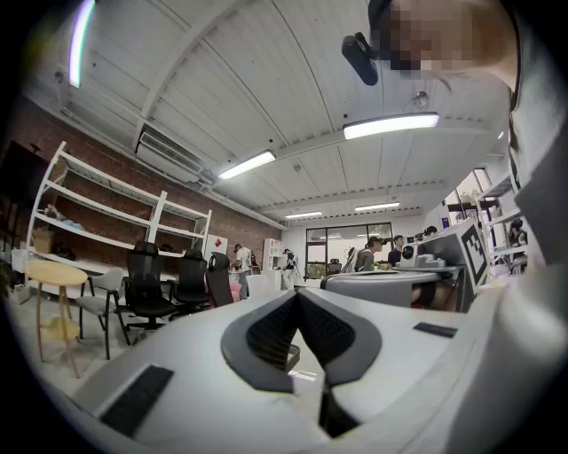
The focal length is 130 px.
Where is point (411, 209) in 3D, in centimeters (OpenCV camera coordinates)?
(406.0, -49.2, 362.0)

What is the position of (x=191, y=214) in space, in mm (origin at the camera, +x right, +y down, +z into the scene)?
(-1912, -192, 2185)

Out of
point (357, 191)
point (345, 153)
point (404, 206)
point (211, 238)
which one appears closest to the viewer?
point (345, 153)

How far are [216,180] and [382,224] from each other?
521.3 centimetres

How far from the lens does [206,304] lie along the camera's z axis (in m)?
1.894

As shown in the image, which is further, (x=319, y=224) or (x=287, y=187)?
(x=319, y=224)

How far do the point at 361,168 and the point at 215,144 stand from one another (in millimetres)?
2560

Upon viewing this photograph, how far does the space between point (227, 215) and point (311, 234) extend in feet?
10.030

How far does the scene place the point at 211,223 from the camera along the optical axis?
2.936m

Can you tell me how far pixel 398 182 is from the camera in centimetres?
239.2

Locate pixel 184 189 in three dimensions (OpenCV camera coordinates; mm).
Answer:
(-2307, -751, 2359)

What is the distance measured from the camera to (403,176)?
2163mm

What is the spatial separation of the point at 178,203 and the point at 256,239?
8.262 ft

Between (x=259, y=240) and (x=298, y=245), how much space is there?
1.486 metres

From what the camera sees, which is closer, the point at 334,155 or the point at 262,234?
the point at 334,155

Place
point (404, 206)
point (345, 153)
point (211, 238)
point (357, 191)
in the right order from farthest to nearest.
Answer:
point (404, 206) > point (357, 191) > point (211, 238) > point (345, 153)

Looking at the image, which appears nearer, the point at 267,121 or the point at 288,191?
the point at 267,121

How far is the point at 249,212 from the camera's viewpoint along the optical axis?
12.134 feet

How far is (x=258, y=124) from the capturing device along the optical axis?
149.2 centimetres

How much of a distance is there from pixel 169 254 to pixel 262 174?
2211 mm

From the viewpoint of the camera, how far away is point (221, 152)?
6.408ft

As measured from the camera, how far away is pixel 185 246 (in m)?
2.296

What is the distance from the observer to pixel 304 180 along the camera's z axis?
2.761 metres
